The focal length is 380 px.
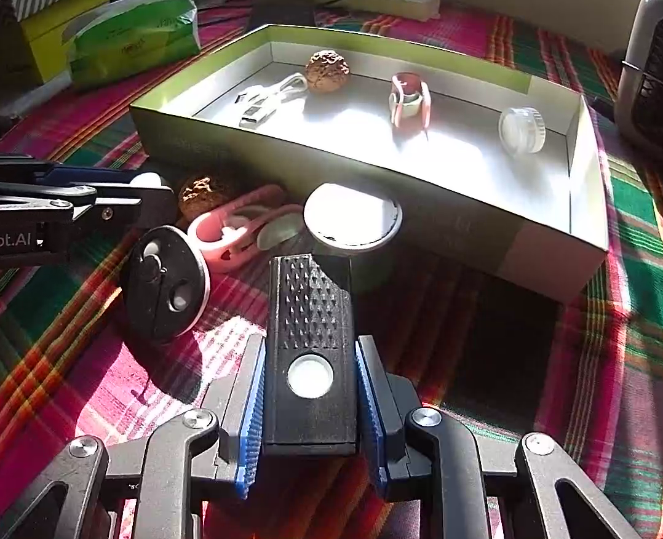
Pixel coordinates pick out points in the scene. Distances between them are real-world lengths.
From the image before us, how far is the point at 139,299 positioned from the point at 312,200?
0.08m

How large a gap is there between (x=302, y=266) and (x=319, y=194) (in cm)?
2.9

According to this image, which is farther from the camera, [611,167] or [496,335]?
[611,167]

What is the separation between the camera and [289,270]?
12.4 cm

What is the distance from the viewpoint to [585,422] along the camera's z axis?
0.364ft

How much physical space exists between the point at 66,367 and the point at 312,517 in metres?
0.11

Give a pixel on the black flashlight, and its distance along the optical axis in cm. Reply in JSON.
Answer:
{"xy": [309, 362], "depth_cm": 10.7}

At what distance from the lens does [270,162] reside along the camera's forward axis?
0.520 ft

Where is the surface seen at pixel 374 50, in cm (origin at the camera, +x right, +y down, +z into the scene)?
(3.3, -15.5, 23.6)

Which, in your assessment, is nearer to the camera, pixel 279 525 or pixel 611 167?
pixel 279 525

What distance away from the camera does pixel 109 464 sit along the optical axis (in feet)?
0.21

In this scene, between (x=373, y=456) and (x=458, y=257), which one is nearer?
(x=373, y=456)

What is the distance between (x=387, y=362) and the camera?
5.13 inches

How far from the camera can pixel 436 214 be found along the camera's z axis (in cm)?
13.8

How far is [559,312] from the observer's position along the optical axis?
0.455 ft

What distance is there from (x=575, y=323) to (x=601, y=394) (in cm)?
3.3

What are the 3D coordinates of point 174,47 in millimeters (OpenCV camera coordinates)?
(-143, -205, 284)

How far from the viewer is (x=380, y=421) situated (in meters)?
0.08
